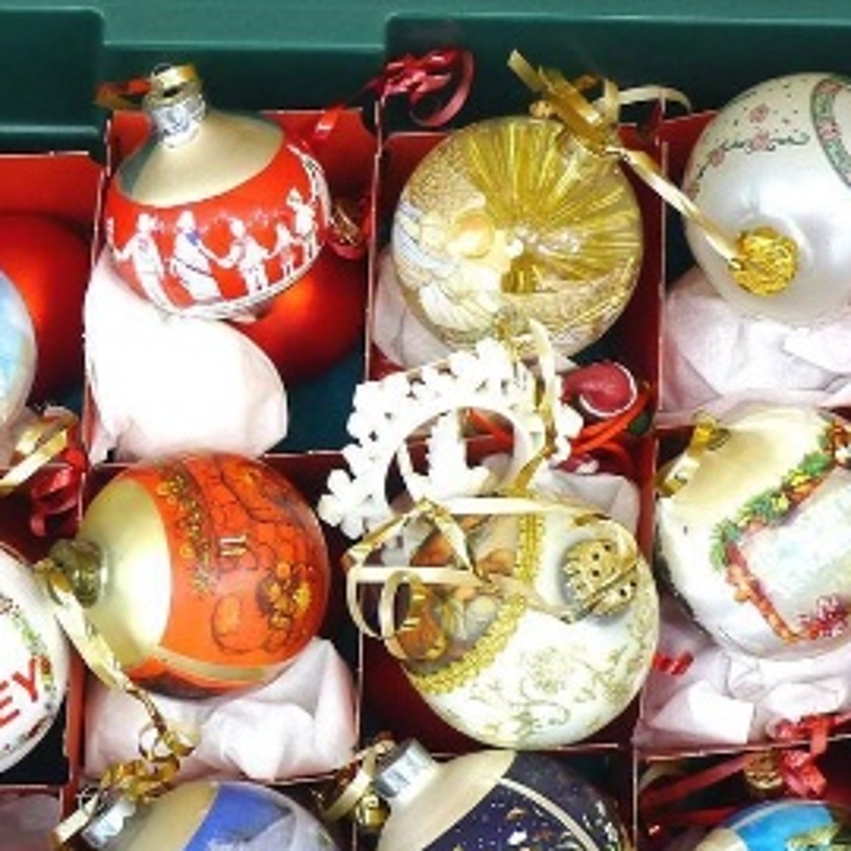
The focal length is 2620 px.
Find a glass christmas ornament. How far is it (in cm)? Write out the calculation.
Location: (200, 572)
Edges: (55, 546), (326, 594)
Size in the image = sqrt((326 - 55)^2 + (594 - 546)^2) = 275 px
Physical size ≈ 8.3 cm
Distance = focal length * physical size / size in the image = 2620 * 8.3 / 275 = 79.1 cm
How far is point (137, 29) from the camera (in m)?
0.882
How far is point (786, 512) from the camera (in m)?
0.793
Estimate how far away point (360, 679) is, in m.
0.861
